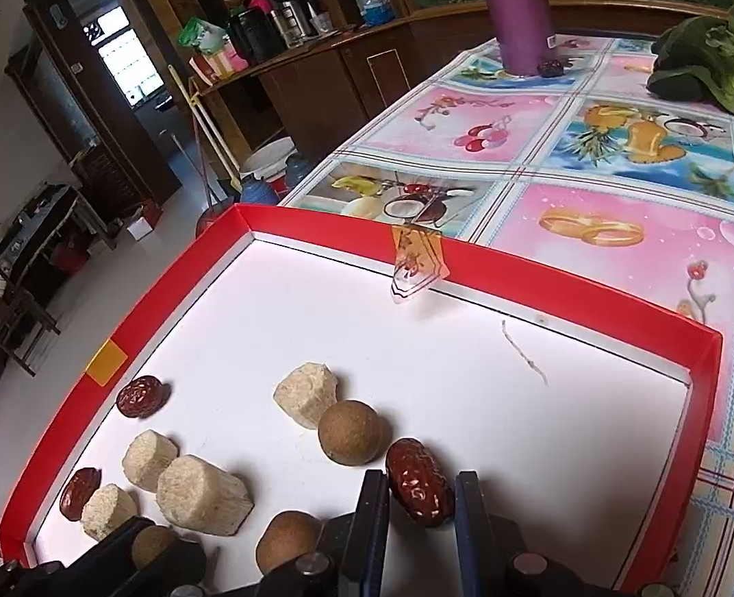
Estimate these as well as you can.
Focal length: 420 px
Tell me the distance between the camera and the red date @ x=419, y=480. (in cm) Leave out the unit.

11

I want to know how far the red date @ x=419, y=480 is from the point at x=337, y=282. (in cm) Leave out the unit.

12

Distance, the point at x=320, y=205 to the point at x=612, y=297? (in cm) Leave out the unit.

20

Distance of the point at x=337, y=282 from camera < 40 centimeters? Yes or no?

yes

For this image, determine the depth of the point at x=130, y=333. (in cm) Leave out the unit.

22

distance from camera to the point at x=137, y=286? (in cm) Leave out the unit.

226

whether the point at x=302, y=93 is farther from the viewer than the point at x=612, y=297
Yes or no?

yes

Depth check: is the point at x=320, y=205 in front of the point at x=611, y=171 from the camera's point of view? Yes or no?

no

